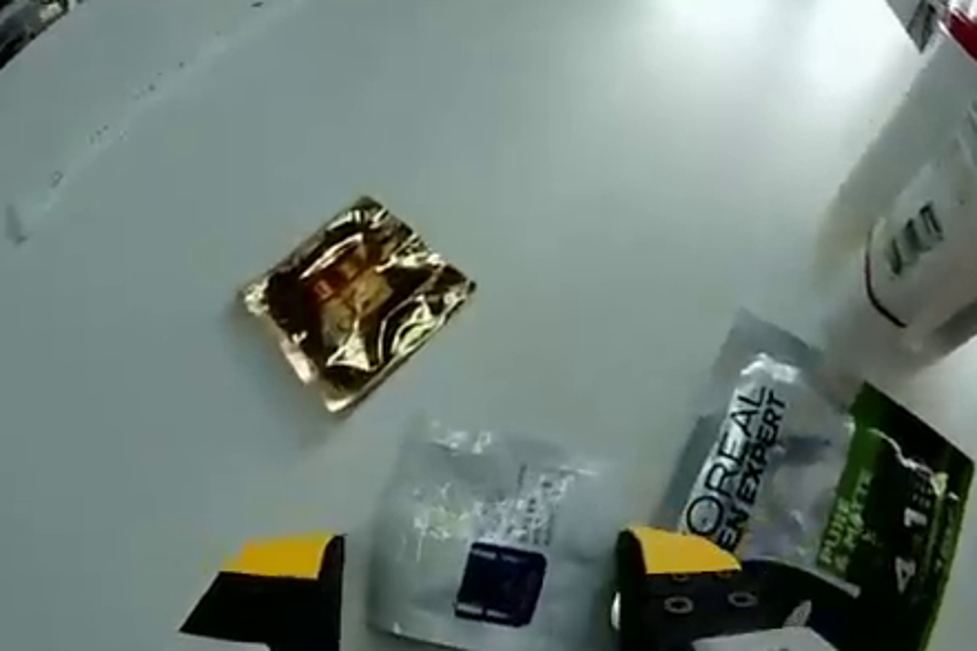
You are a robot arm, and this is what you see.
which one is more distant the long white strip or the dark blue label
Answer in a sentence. My answer is the long white strip.
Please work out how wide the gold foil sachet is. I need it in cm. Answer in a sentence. I'd estimate 6.5 centimeters.
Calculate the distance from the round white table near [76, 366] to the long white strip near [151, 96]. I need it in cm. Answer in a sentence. My estimate is 19.5 centimeters.
